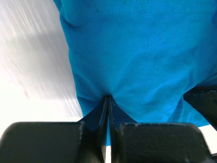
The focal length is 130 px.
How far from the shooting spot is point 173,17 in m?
0.111

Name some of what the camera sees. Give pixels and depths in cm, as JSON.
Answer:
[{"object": "turquoise t-shirt", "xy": [142, 61], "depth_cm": 12.9}]

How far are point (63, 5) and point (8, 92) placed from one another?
96mm

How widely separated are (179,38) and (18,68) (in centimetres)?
14.7

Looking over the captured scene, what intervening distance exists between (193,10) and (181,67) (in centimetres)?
5.4

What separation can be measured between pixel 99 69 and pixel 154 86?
0.065 m

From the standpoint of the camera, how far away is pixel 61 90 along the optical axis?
0.137 meters

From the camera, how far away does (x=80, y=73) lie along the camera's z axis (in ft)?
0.415

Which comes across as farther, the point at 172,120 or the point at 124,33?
the point at 172,120

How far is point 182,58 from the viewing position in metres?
0.136

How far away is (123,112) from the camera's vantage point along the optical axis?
9.8 centimetres

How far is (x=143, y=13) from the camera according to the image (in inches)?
4.09

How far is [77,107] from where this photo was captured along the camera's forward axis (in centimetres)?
15.4

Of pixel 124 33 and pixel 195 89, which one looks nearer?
pixel 124 33

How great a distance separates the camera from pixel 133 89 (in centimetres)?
14.4

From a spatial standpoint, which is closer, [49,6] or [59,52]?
[49,6]

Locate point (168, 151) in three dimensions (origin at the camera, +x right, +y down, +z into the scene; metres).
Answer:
(0.014, 0.015, 0.030)

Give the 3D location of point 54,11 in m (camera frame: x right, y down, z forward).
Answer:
(-0.038, -0.053, 0.095)
